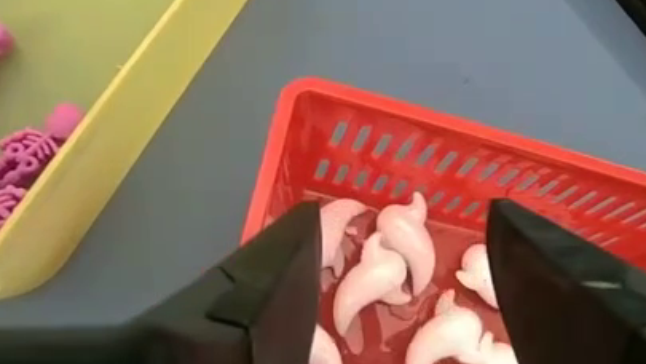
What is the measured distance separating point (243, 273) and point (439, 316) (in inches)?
4.62

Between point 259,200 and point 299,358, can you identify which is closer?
point 299,358

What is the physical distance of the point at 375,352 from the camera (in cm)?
17.5

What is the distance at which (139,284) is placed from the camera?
174 millimetres

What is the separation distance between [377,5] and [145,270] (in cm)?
14.0

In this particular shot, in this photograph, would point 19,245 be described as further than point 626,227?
No

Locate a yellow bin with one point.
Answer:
[192, 34]

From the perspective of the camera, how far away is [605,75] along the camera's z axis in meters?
0.232

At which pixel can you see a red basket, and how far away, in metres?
(517, 170), 0.159 metres

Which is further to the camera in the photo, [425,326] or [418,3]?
[418,3]

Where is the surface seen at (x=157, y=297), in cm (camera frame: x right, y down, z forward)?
(-5.3, 3.7, 17.4)

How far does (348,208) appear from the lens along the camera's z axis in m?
0.184

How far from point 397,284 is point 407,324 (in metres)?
0.015

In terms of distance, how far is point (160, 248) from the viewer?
17.8cm

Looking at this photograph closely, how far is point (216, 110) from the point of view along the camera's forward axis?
195 millimetres

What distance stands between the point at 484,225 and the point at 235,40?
119 millimetres

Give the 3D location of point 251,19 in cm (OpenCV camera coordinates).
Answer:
(-2.9, -6.5, 20.9)

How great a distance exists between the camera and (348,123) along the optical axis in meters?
0.155

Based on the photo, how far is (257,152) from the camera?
0.193 metres
